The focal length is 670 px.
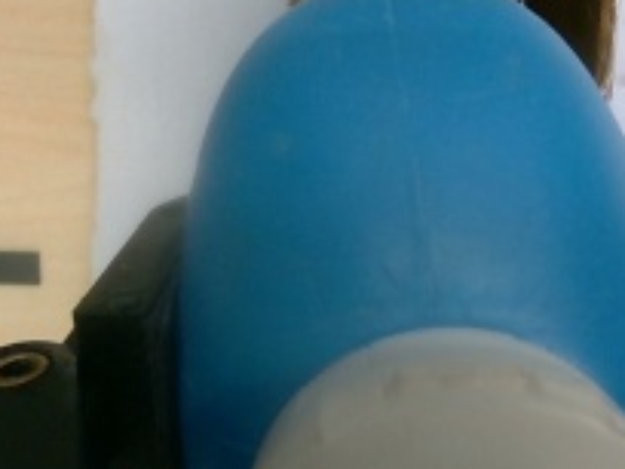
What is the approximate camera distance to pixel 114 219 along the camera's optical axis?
41.6 centimetres

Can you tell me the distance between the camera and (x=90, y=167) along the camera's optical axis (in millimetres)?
414

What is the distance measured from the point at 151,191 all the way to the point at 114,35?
0.094m

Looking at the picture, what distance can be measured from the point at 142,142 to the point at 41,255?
10.2 centimetres

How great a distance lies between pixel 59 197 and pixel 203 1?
153mm

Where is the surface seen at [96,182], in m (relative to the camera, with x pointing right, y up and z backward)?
(-0.133, 0.033, -0.415)

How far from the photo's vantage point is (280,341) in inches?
2.72

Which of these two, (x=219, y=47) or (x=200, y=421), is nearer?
(x=200, y=421)

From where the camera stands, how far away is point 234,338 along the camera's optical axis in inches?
2.84

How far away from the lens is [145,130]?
1.305 feet

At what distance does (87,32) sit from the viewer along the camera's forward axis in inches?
15.54

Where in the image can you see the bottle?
[424,213]

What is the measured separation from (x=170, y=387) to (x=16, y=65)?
0.385 m

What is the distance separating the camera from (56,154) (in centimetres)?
41.5

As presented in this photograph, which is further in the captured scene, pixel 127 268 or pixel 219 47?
pixel 219 47

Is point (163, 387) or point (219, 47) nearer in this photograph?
point (163, 387)

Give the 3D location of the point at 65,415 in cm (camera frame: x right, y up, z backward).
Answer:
(-2.3, -1.7, -6.5)

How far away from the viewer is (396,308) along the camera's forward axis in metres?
0.066
